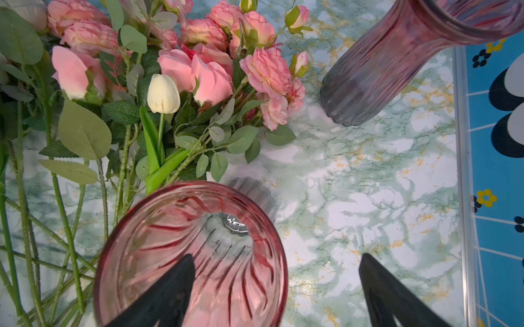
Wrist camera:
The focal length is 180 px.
The vertical component of the vase at (423, 26)'s offset from the gripper axis, in the wrist image, is 4 inches up.
The side of the gripper that the stem at (99, 161) is on is the left.
The left/right displacement of the vase at (423, 26) relative to the tool tip is 4 inches right.
To be in line with the white tulip bud at (162, 92), the fingertips should slide 5 inches left.
The along-axis distance from the fingertips to the vase at (423, 26) works out to 4 inches.
In the wrist camera image, the vertical offset of the white tulip bud at (162, 92) from the gripper's pointing line is 2 inches up.
